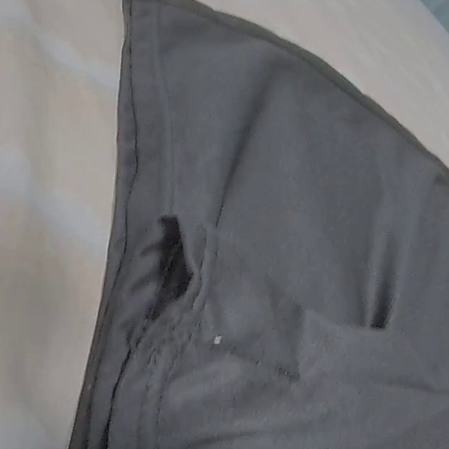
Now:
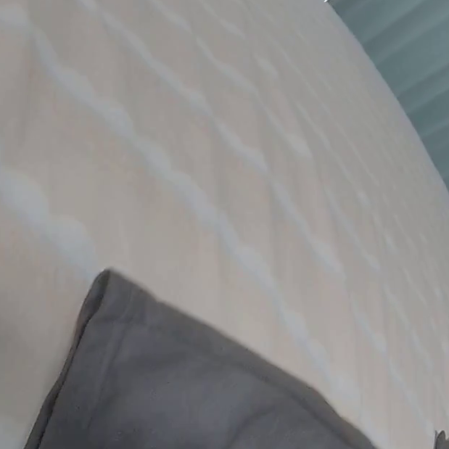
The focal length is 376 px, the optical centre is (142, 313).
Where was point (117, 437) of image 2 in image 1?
[184, 65]
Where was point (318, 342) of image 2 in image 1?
[311, 44]
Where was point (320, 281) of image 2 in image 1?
[294, 8]
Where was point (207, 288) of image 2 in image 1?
[204, 0]
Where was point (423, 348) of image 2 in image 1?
[414, 78]
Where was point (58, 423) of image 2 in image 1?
[138, 56]
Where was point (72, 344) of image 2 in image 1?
[126, 20]
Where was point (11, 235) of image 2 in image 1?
out of view
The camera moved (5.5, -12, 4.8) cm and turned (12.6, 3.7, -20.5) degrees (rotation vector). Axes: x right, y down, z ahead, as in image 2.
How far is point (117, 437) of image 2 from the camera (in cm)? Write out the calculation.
Match in image 1: (184, 65)
Lens distortion: too large to triangulate
Depth by eye ≈ 14.2 cm
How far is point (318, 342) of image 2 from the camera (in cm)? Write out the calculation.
Match in image 1: (311, 44)
Lens distortion: too large to triangulate
Depth by eye ≈ 24.6 cm
